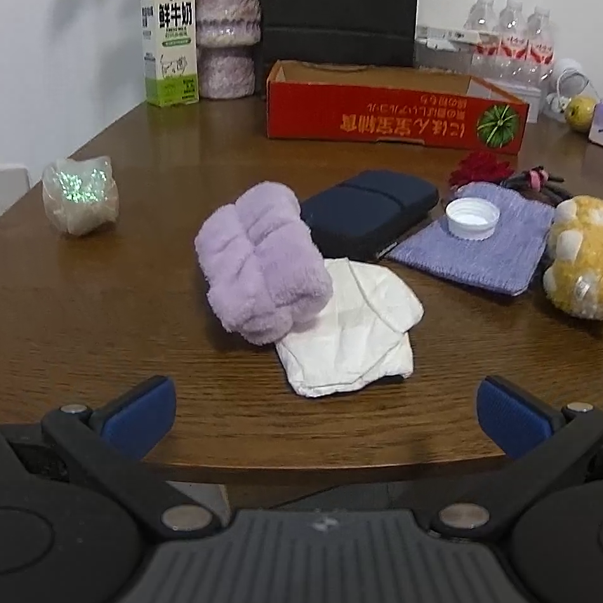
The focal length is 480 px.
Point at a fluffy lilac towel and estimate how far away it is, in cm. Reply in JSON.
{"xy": [260, 262], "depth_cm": 21.6}
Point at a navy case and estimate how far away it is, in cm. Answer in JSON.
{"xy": [355, 219], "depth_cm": 31.3}
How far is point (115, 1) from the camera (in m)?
0.758
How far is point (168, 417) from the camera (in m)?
0.130
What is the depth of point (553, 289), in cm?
26.7
